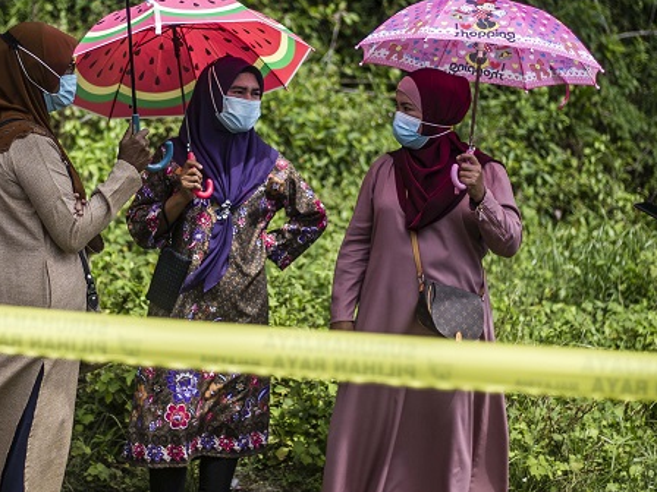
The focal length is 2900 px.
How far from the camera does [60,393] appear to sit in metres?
8.82

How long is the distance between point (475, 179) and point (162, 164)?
42.5 inches

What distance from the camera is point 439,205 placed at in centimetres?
1019

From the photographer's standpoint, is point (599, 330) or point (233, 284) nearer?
point (233, 284)

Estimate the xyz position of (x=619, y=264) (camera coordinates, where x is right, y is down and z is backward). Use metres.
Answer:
(1.52, 0.10, -15.25)

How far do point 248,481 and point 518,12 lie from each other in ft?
9.05

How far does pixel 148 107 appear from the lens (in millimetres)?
10927

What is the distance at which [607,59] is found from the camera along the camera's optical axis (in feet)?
66.1

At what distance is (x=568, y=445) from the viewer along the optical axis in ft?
38.4

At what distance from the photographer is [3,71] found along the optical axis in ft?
28.4

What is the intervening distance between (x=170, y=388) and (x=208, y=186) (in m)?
0.73

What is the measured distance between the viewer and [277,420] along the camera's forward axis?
1182 centimetres

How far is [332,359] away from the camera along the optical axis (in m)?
6.48

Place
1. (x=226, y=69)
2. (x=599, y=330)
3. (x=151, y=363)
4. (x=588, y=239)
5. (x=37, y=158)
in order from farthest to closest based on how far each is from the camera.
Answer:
(x=588, y=239) > (x=599, y=330) > (x=226, y=69) > (x=37, y=158) > (x=151, y=363)

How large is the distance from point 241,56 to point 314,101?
6.93 metres

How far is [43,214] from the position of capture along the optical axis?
855cm

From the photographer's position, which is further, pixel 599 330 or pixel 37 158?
pixel 599 330

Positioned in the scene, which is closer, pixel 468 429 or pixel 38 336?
pixel 38 336

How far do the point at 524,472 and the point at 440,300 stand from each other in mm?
1491

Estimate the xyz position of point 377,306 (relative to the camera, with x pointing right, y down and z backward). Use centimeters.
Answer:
(17, 22, -1029)

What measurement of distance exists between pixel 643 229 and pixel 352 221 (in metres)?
6.52

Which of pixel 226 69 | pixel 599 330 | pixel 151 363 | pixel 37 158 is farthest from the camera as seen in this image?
pixel 599 330

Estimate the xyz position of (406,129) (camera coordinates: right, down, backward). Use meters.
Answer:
(0.27, -0.41, -10.08)
